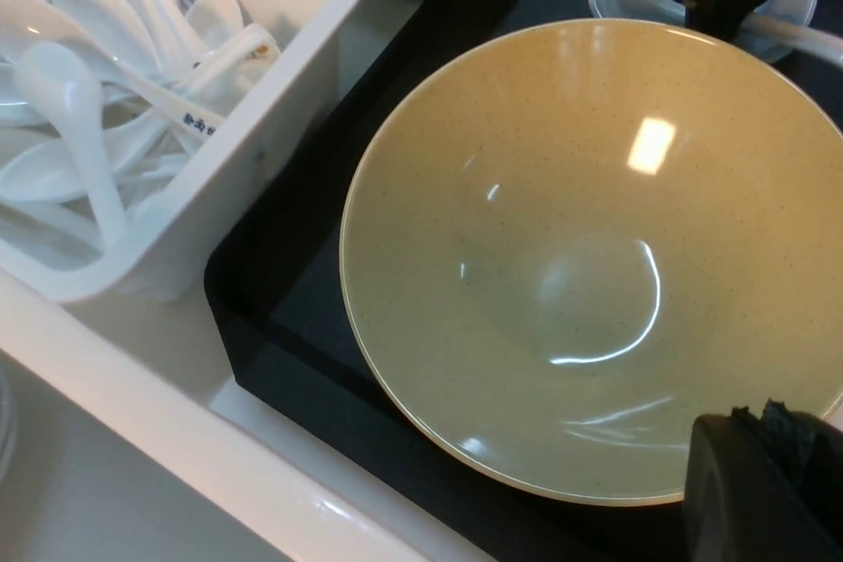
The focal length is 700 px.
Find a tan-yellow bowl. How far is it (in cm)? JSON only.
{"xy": [605, 250], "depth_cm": 37.0}
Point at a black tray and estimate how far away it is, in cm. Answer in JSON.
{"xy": [294, 258], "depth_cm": 39.2}
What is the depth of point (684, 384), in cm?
31.9
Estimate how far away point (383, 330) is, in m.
0.29
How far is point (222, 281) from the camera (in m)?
0.38
